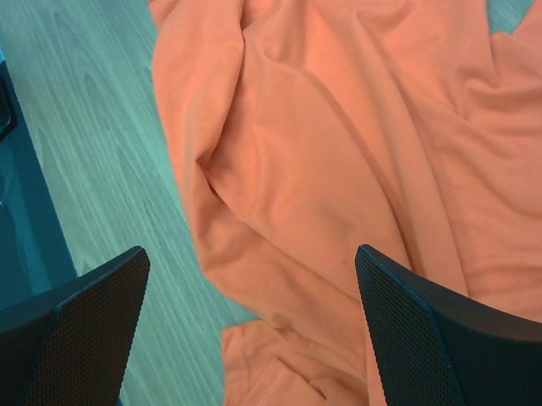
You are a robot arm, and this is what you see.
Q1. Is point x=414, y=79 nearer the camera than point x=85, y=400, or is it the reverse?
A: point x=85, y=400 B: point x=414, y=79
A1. A

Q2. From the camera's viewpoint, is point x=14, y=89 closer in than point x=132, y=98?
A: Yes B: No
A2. B

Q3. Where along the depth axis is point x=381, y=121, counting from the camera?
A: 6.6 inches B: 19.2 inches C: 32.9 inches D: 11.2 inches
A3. D

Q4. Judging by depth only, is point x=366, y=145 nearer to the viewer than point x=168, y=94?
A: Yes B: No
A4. A

